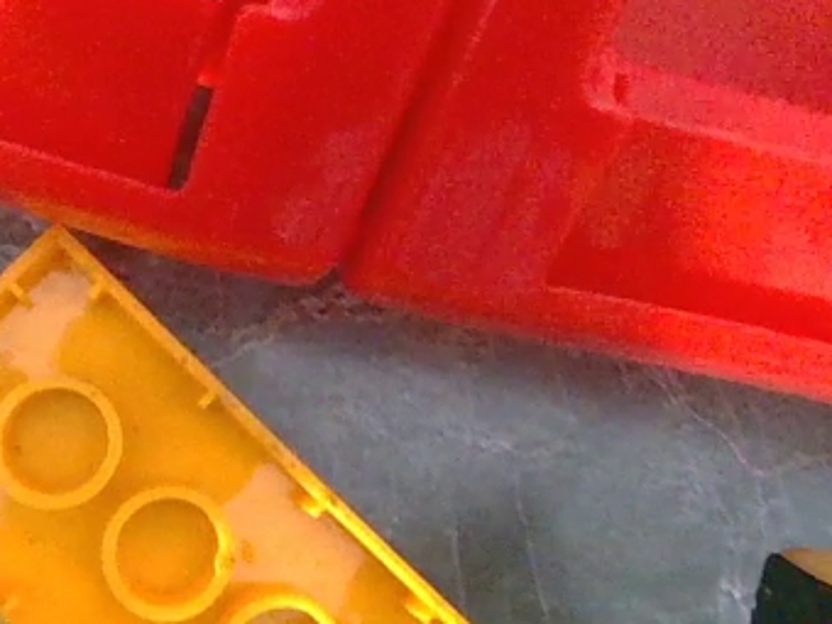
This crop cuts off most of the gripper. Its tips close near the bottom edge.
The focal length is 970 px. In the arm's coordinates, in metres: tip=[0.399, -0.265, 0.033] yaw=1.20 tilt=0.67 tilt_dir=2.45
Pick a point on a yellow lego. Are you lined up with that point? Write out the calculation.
Yellow lego: at (57, 453)
Going straight down, the gripper lands at: (292, 595)
Gap right in the picture ≈ -0.024 m
Gap up in the picture ≈ 0.014 m
Picture right, in the arm's axes = (cos(yaw), sin(yaw)) = (cos(1.20), sin(1.20)) = (0.362, 0.932)
Picture up, in the arm's axes = (-sin(yaw), cos(yaw)) = (-0.932, 0.362)
Move = gap right * picture right + gap up * picture up = -0.024 * (0.362, 0.932) + 0.014 * (-0.932, 0.362) = (-0.022, -0.017) m
Target = tip + move = (0.399, -0.265) + (-0.022, -0.017) = (0.377, -0.282) m
Distance to move = sqrt((-0.022)^2 + (-0.017)^2) = 0.028 m
Lined up (within 0.02 m)? 0.028 >= 0.02, so no
